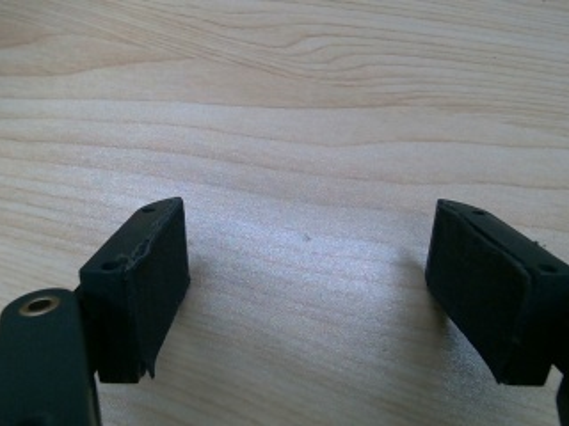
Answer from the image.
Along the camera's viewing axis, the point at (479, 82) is 142 millimetres out.
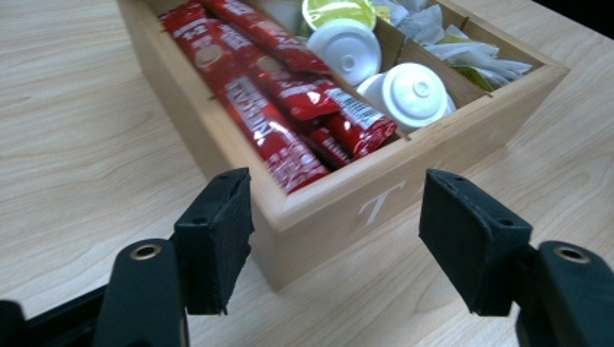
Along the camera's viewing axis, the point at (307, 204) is 126 millimetres out.
